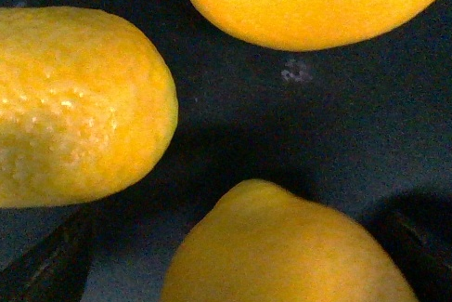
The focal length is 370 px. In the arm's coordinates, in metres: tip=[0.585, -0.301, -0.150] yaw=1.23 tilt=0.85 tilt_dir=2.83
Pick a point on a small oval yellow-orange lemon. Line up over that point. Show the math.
Small oval yellow-orange lemon: at (282, 284)
Where the gripper would land: (236, 223)
Offset right in the image ≈ 0.007 m
Offset up in the image ≈ -0.014 m
Image right, in the arm's axes = (cos(yaw), sin(yaw)) = (cos(1.23), sin(1.23)) = (0.334, 0.942)
Image up, in the arm's axes = (-sin(yaw), cos(yaw)) = (-0.942, 0.334)
Move = offset right × image right + offset up × image up = 0.007 × (0.334, 0.942) + (-0.014) × (-0.942, 0.334) = (0.016, 0.002) m
New position = tip + move = (0.585, -0.301) + (0.016, 0.002) = (0.601, -0.299) m
Distance to move = √(0.016² + 0.002²) = 0.016 m
Already lined up (within 0.02 m)? 0.016 < 0.02, so yes
